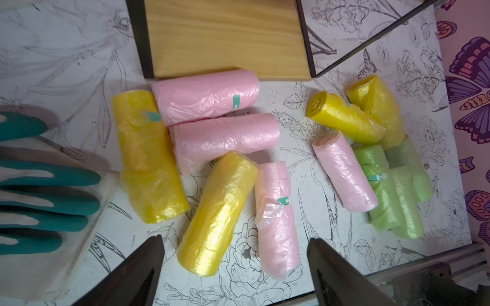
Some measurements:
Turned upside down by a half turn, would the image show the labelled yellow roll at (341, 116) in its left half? Yes
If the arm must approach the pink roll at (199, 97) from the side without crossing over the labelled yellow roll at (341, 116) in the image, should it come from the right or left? Left
